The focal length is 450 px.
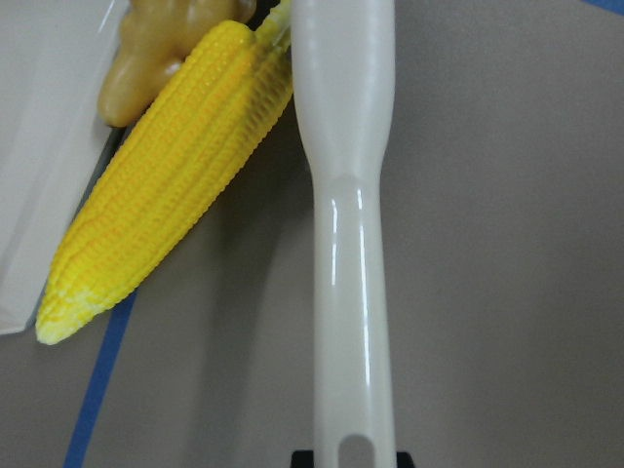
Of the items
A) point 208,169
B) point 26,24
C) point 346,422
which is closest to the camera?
point 346,422

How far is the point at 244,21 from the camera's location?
0.234 meters

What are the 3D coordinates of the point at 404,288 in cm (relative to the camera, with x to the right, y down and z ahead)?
(5.1, 3.1, 25.1)

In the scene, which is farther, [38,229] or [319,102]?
[38,229]

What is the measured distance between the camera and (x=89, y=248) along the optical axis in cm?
20.3

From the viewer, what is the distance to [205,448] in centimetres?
25.1

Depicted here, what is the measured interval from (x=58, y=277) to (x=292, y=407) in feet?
0.453

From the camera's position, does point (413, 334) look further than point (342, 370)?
Yes

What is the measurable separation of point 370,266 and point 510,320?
0.149m

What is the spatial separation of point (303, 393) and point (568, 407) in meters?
0.152

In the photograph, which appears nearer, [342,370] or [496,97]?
[342,370]

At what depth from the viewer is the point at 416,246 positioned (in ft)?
0.821

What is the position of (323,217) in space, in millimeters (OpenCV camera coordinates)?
(3, -5, 150)

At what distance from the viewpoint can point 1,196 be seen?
0.788 ft

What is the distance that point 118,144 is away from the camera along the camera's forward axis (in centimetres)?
24.3

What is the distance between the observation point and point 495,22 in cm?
24.8

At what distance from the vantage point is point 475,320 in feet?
0.832

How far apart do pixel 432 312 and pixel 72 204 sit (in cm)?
20.4

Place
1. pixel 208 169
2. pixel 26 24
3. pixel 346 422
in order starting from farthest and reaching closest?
pixel 26 24, pixel 208 169, pixel 346 422

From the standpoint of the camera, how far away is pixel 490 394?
0.256m

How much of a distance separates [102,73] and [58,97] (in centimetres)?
2.7

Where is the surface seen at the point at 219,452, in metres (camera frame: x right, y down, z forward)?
(-0.052, 0.123, 0.252)

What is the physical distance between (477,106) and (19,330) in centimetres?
27.5
